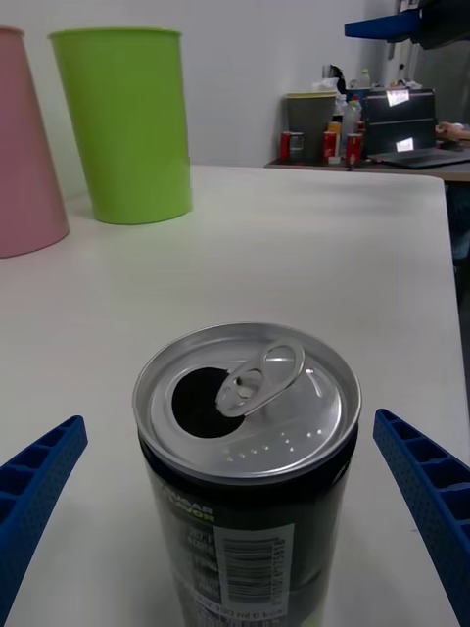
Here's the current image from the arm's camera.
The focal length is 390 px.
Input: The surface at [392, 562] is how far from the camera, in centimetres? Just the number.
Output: 15.0
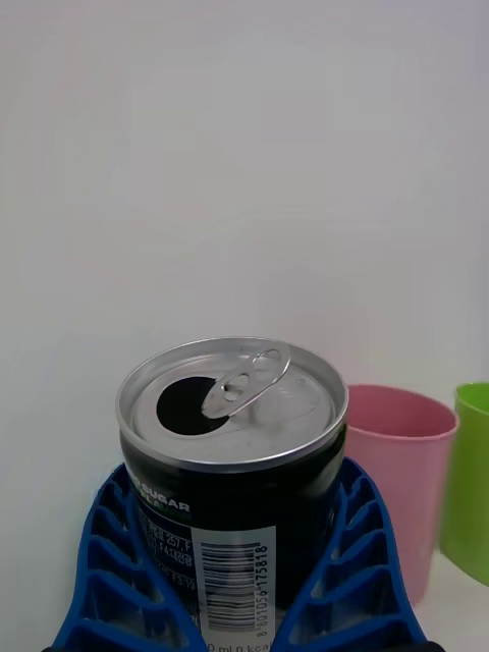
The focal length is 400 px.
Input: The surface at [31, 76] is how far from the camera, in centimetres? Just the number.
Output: 28.8
